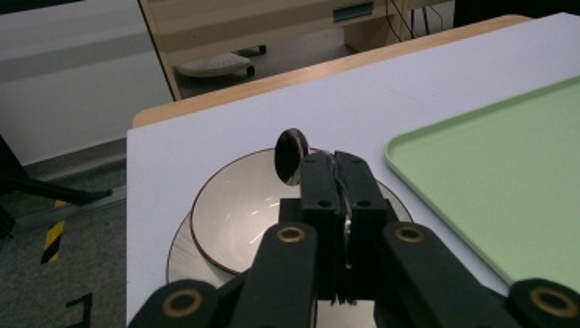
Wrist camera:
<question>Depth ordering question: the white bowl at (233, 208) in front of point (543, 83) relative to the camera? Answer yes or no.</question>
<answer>Yes</answer>
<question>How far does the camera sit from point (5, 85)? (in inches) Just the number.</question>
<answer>46.6</answer>
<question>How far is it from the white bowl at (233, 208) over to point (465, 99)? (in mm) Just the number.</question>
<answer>338</answer>
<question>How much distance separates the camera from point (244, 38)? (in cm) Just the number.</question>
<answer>145.9</answer>
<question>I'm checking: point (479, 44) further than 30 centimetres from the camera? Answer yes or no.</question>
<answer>Yes</answer>
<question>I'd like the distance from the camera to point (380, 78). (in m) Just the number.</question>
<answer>0.492</answer>
